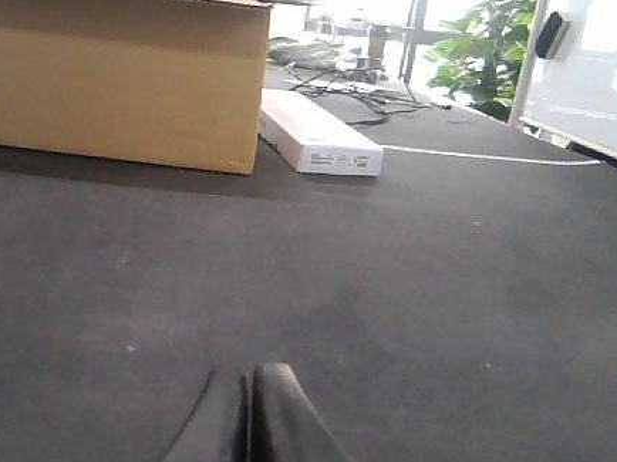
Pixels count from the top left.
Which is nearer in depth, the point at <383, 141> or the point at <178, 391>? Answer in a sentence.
The point at <178, 391> is nearer.
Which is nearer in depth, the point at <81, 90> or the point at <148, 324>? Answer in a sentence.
The point at <148, 324> is nearer.
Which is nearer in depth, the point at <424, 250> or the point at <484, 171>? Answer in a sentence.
The point at <424, 250> is nearer.
